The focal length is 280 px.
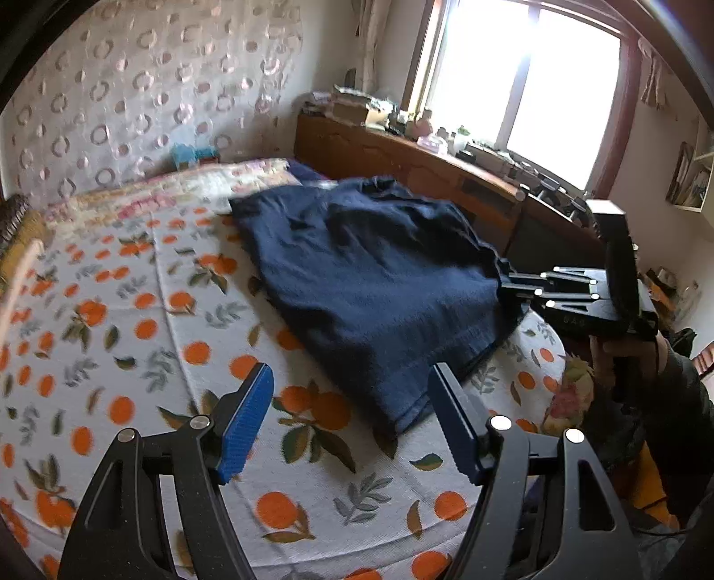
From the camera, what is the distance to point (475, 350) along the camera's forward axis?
0.681 feet

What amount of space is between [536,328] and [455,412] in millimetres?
264

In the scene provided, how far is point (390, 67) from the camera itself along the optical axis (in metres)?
1.481

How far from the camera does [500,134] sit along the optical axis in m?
1.294

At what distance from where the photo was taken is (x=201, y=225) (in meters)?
0.288

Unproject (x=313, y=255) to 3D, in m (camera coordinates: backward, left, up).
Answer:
(-0.260, 0.035, 0.043)

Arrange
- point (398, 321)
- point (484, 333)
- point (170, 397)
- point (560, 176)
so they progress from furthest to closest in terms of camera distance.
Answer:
point (560, 176) > point (484, 333) > point (398, 321) > point (170, 397)

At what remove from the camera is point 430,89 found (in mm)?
1471

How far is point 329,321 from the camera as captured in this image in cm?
19.1

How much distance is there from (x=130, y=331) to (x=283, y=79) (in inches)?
85.27

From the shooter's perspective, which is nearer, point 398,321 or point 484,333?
point 398,321

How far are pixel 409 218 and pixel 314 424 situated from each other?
0.240 meters

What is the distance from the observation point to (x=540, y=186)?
3.413 ft

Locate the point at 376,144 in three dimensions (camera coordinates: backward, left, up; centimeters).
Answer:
(-146.3, -16.4, 93.8)

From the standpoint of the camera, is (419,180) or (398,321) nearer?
(398,321)

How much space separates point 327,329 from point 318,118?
6.701 ft

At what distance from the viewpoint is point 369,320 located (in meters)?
0.191

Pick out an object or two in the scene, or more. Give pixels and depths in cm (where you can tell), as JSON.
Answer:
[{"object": "orange-print bed sheet", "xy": [133, 338], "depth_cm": 16.0}, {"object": "window", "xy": [535, 72]}, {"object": "dark navy garment", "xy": [375, 277], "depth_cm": 24.6}]
